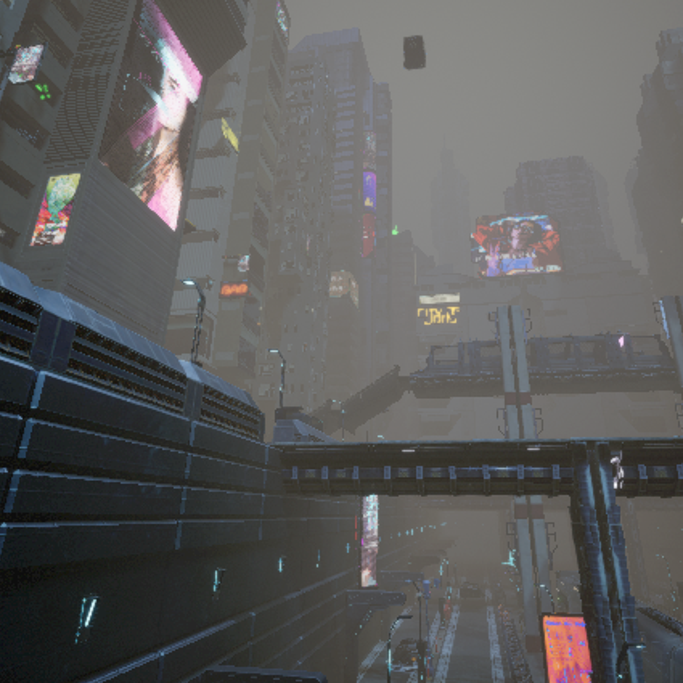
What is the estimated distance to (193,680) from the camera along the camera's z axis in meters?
15.7

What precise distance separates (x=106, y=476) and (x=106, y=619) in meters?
3.20

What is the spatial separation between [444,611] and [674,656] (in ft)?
113

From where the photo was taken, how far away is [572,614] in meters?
25.5

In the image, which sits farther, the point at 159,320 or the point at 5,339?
the point at 159,320

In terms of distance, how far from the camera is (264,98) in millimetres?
68694

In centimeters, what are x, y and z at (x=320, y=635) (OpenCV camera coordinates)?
(-96, 1487, 2749)

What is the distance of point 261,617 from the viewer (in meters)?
20.4

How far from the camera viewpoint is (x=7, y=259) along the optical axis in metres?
26.6

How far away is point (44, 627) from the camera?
429 inches

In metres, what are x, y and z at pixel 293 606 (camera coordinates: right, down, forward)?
(-2.05, 11.62, 23.82)

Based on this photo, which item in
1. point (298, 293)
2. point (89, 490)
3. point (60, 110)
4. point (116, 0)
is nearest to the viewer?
point (89, 490)

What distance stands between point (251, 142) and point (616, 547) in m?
62.7

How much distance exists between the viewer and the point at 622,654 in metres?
16.1

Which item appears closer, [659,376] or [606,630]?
[606,630]

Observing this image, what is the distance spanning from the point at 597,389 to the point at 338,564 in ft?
96.0

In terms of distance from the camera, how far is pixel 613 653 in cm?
1801

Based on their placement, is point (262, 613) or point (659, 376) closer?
point (262, 613)

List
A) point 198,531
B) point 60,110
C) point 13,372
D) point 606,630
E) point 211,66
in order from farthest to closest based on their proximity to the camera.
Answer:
point 211,66 → point 60,110 → point 606,630 → point 198,531 → point 13,372

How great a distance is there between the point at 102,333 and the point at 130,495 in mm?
4045

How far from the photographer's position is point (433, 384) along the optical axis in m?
47.5

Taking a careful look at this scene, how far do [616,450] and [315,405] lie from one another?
189 feet

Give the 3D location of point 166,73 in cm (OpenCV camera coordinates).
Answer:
(-1534, -2381, 4468)
